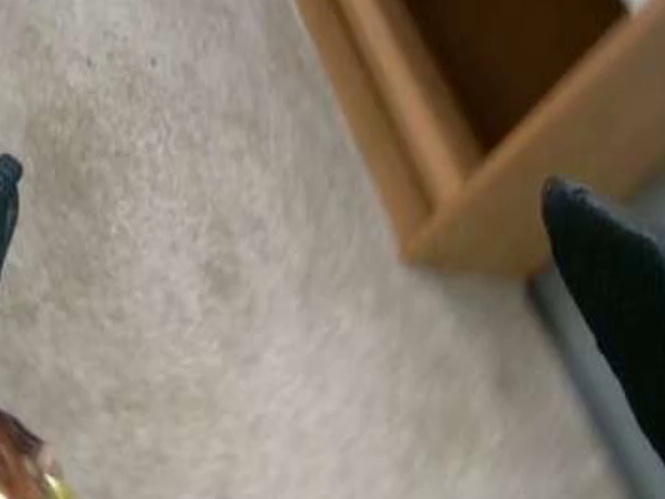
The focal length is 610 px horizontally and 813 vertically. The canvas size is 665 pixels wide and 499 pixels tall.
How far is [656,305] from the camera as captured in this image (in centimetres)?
9.8

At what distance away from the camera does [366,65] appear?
65.7 centimetres

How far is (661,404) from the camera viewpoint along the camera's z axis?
0.098 metres

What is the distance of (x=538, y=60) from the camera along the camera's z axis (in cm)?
83.3
